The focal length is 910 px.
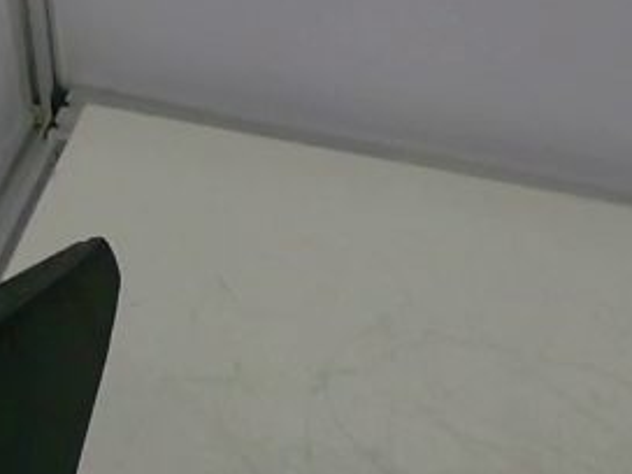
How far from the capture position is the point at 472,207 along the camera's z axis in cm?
84.8

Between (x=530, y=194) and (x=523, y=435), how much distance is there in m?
0.258

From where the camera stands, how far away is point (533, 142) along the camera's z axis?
852 millimetres

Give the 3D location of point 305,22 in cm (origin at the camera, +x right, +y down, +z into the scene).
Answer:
(-0.9, -19.0, 79.7)

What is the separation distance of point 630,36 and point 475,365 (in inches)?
12.10

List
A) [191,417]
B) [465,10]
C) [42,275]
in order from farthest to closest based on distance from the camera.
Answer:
1. [465,10]
2. [191,417]
3. [42,275]

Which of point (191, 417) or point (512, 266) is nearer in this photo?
point (191, 417)

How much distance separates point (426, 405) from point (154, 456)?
204 millimetres

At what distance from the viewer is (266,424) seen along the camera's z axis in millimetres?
691

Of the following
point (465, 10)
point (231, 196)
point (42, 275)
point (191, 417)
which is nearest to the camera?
point (42, 275)

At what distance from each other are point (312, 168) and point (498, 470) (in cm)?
32.7

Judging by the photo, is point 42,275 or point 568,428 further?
point 568,428

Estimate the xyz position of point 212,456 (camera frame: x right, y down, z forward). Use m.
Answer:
(-0.072, 0.154, 0.670)

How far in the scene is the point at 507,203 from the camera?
33.61 inches

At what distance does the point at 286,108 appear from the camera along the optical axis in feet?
2.873

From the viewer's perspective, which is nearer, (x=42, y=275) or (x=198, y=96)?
(x=42, y=275)

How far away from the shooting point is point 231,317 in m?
0.747

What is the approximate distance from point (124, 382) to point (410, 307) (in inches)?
9.24

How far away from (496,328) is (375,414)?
134 millimetres

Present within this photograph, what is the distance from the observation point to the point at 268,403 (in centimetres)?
70.1

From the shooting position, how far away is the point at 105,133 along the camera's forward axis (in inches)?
34.08

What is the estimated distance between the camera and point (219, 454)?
2.204 ft

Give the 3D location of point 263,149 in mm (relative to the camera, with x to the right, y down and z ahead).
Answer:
(-48, -83, 869)
